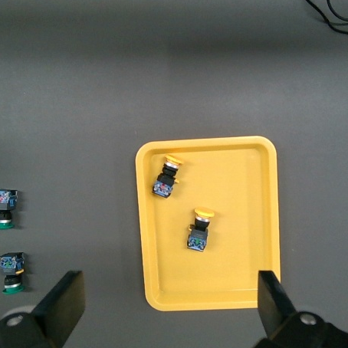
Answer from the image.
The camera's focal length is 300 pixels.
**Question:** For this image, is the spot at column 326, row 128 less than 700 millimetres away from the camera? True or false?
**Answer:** true

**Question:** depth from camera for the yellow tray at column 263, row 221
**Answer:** 581 millimetres

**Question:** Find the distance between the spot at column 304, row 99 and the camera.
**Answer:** 558 millimetres

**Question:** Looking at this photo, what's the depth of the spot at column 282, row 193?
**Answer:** 574 millimetres

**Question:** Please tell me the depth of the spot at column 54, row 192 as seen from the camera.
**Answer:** 612 millimetres

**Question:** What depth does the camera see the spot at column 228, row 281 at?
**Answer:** 596 millimetres

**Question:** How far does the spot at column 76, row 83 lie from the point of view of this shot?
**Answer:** 591 millimetres

